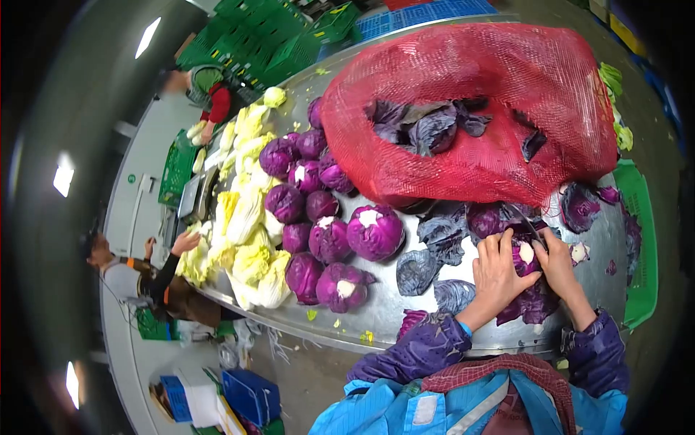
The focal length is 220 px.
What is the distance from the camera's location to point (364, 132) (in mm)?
422

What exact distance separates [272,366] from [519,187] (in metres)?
1.937

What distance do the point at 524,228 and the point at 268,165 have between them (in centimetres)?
63.1

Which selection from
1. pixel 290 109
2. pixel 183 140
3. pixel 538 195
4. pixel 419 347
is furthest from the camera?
pixel 183 140

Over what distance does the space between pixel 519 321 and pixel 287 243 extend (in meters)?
0.588

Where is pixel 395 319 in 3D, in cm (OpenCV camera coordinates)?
(9.4, 22.0, 46.6)

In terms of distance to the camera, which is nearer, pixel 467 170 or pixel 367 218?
pixel 467 170

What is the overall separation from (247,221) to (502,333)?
684 mm

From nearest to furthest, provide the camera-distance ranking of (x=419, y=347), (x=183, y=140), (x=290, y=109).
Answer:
1. (x=419, y=347)
2. (x=290, y=109)
3. (x=183, y=140)

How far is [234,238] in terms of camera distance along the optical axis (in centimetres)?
57.3

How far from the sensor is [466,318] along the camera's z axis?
298 mm

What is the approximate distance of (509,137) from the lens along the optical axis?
37.4cm

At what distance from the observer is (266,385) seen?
1316 mm

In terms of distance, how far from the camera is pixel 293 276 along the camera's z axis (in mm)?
512

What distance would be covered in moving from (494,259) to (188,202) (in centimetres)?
143.3

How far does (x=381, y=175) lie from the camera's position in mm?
425

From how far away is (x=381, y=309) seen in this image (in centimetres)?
49.0

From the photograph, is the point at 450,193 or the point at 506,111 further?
the point at 506,111

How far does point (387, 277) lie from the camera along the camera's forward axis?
19.84 inches

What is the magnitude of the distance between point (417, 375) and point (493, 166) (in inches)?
16.65

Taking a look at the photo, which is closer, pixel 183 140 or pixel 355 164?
pixel 355 164

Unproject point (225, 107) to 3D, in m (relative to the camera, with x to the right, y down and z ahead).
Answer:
(-0.786, -0.695, 1.064)

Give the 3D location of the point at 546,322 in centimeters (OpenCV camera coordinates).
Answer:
(39.1, 20.5, 29.2)
